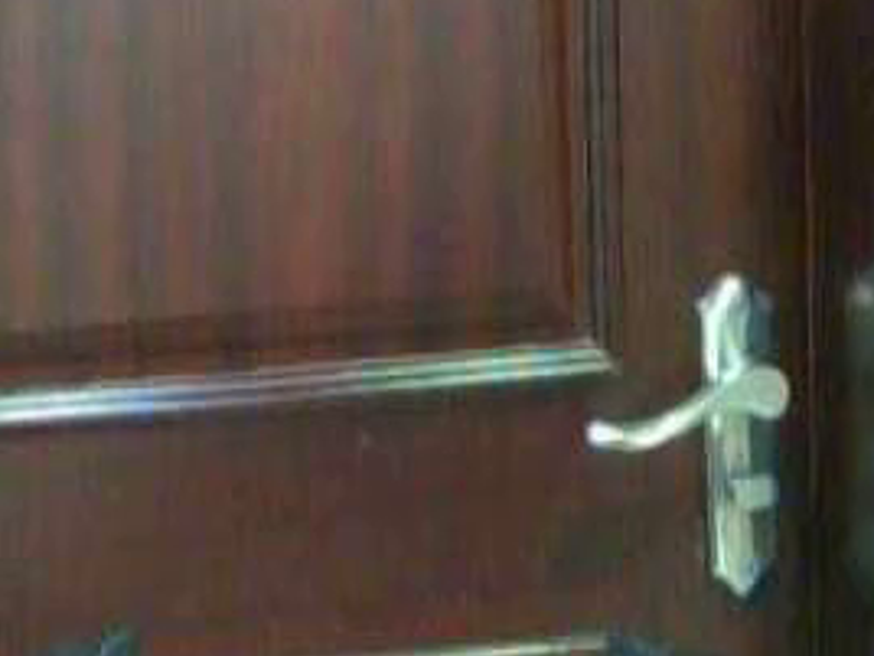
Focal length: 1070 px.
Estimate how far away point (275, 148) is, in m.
0.638
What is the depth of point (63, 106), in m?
0.636
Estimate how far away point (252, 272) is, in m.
0.641
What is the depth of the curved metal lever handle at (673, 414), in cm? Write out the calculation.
Real span ≈ 11.5 cm
Edge pixels: (587, 436), (786, 386)
Span in the image = √((786 − 587)² + (436 − 386)²) = 205 px
Distance = focal length × real span ÷ span in the image = 1070 × 11.5 ÷ 205 = 60.0 cm
